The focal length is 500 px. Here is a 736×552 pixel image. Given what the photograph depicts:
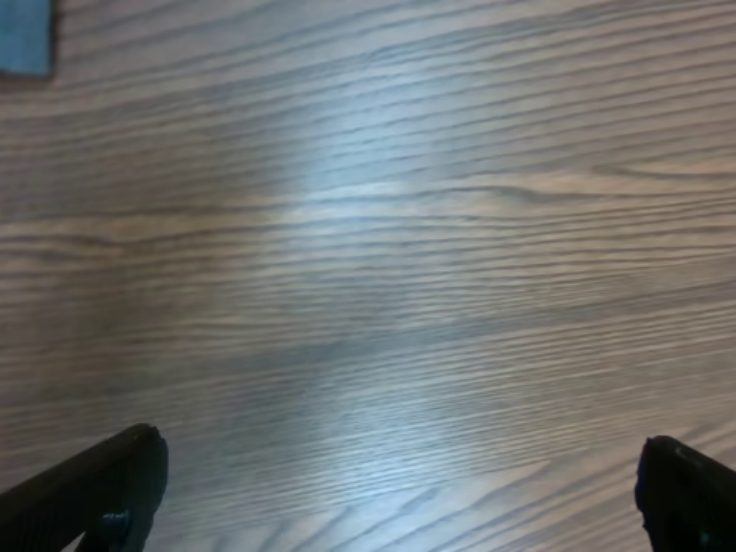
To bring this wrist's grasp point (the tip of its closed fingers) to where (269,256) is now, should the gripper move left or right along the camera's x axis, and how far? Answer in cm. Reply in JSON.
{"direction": "left", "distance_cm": 5.1}

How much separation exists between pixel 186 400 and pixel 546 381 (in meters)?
0.186

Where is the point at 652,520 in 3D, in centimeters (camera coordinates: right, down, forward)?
(5.2, 4.5, 8.6)

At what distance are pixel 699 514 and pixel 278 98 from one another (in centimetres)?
20.9

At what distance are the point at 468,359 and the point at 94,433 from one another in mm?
180

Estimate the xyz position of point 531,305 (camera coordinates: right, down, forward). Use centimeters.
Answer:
(8.7, 1.6, 26.0)

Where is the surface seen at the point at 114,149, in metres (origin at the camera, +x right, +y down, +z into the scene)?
(-0.105, -0.053, 0.215)

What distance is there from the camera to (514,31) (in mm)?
234

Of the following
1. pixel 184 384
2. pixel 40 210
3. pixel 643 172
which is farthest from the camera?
pixel 643 172

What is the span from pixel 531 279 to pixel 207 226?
162mm

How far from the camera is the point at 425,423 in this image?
0.262 meters

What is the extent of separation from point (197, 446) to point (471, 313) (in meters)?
0.149

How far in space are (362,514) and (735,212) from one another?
272mm

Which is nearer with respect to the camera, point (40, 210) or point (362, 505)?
point (40, 210)

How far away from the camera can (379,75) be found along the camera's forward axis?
22.8 cm

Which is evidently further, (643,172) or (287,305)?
(643,172)

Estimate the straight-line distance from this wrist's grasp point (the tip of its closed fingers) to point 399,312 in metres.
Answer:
0.154

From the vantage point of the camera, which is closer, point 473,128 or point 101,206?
point 101,206

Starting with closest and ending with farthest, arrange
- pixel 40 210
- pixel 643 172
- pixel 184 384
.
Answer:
1. pixel 40 210
2. pixel 184 384
3. pixel 643 172

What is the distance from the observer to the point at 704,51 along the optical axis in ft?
0.831

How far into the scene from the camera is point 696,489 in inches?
2.89

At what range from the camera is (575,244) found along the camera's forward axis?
259 millimetres

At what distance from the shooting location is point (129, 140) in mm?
215

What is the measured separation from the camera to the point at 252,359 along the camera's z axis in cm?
24.0

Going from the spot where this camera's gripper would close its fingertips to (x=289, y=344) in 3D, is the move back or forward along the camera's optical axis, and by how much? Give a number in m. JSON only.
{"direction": "forward", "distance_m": 0.147}

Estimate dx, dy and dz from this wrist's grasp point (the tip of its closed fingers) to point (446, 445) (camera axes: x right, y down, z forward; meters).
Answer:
(0.037, 0.058, 0.171)

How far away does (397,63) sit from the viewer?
228mm
